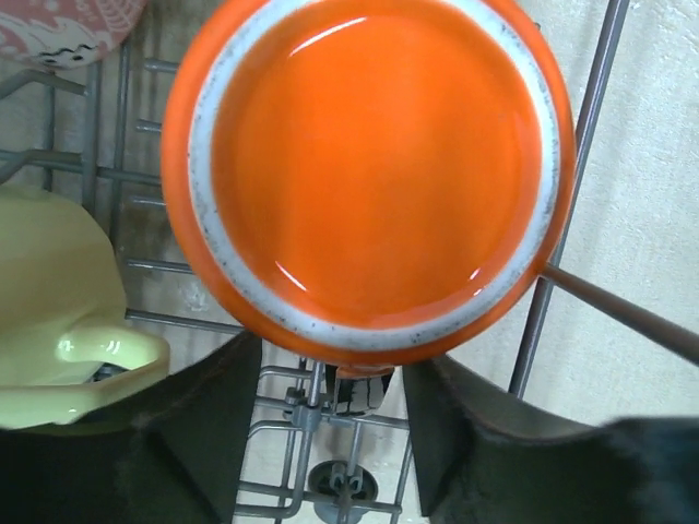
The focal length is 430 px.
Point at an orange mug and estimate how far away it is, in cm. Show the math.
Position in the image: (367, 164)
Endpoints: (164, 186), (571, 186)
Apparent size = 571 - 164 = 407 px
True size: about 7.9 cm
Distance from the camera = focal length * true size / apparent size = 430 * 7.9 / 407 = 8.3 cm
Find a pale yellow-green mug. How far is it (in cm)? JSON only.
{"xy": [63, 328], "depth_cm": 13.9}
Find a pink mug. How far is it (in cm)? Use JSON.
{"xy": [45, 33], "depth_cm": 13.0}
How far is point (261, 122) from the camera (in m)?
0.08
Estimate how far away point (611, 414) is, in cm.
23.5
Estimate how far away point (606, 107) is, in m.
0.20
